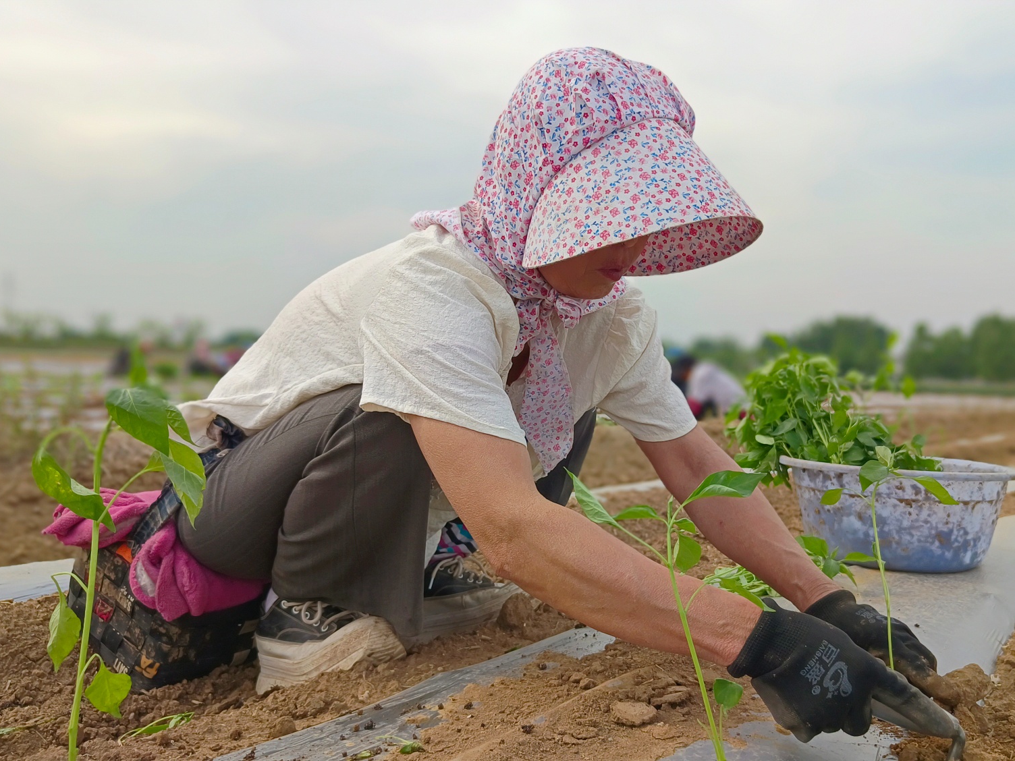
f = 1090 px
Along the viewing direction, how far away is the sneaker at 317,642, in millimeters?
It's 1315 mm away.

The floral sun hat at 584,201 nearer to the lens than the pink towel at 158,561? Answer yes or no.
Yes

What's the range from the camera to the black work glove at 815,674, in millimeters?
1003 mm, roughly.

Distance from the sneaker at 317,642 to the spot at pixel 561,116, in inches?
About 27.0 in.

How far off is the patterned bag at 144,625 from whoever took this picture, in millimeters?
Around 1337 mm.

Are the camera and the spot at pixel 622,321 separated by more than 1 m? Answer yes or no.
Yes

